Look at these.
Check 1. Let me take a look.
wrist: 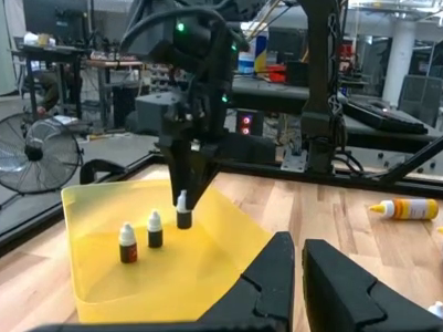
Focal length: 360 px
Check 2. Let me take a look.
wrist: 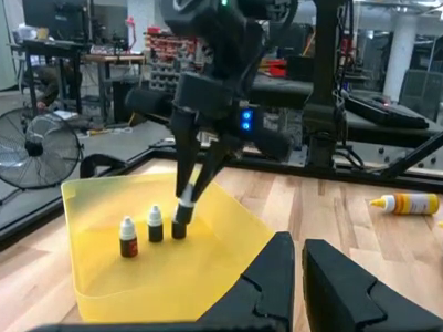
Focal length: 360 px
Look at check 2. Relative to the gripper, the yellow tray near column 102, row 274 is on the left.
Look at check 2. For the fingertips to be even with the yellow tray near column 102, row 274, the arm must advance 259 mm.
